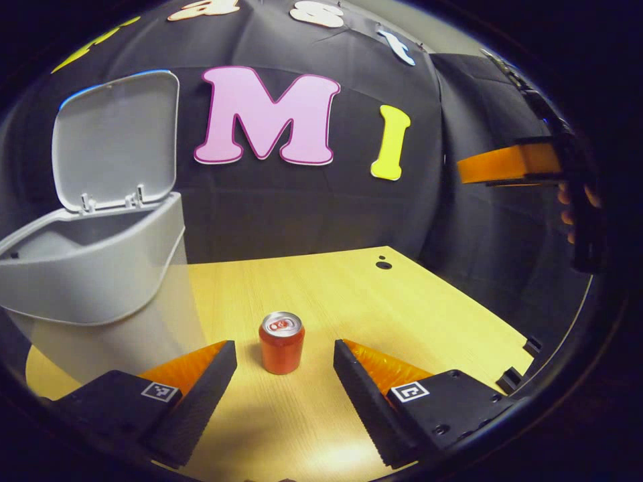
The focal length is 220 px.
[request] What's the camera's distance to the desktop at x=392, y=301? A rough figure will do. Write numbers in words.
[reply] fifty-three centimetres
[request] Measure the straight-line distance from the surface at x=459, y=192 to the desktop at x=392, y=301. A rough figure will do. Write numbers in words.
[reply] sixty-five centimetres
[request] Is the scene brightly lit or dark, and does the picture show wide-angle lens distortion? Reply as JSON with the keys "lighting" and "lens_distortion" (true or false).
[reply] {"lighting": "bright", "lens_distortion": true}
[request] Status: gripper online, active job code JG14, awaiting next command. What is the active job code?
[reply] JG14
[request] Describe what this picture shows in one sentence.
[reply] A fisheye view shows a gripper's two jaws on either side of a red drink can on a light wooden table, with an open-lidded grey bin to the left and colourful letters on a dark backdrop behind.
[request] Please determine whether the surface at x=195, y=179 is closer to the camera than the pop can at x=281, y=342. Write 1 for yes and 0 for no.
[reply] 0
